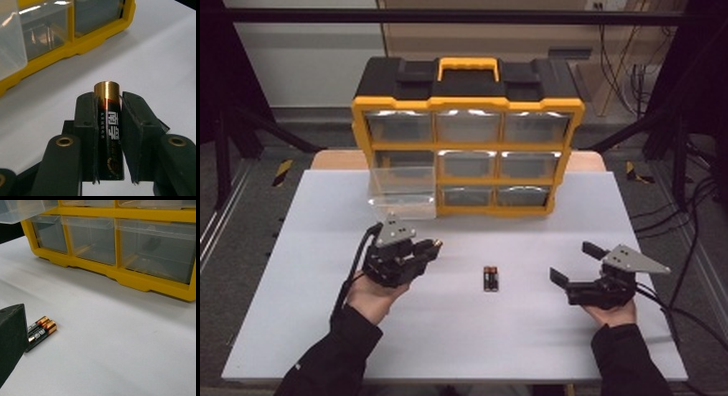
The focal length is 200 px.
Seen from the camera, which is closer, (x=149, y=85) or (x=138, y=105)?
(x=138, y=105)

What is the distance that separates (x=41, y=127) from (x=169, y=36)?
0.985 feet

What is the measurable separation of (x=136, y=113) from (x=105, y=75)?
0.799ft

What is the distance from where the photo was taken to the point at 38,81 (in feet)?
0.973

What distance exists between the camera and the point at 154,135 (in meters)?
0.072

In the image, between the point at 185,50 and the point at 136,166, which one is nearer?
the point at 136,166

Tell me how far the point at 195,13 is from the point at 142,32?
0.511 ft

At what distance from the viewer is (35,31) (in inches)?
10.52

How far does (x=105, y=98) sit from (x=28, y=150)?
173mm

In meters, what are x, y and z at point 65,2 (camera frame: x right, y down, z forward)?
(-0.041, -0.121, 0.256)

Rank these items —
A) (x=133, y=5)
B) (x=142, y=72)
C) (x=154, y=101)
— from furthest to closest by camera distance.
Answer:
(x=133, y=5)
(x=142, y=72)
(x=154, y=101)

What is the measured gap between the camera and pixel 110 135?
89 mm

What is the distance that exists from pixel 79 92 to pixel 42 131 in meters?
0.078

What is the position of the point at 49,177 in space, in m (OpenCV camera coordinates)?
(-0.012, 0.020, 0.050)

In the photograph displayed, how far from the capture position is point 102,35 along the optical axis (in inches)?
13.70

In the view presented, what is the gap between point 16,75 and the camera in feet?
0.892

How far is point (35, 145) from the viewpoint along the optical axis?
0.774 feet

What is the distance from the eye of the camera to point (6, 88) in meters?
0.270

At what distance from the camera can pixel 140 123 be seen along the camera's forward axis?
73 mm

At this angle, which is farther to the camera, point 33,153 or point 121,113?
point 33,153

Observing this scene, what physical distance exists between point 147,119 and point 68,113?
202 millimetres

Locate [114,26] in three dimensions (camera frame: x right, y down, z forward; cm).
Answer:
(2.9, -12.5, 36.1)

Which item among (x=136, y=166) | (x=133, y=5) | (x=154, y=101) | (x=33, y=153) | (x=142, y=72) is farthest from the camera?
(x=133, y=5)
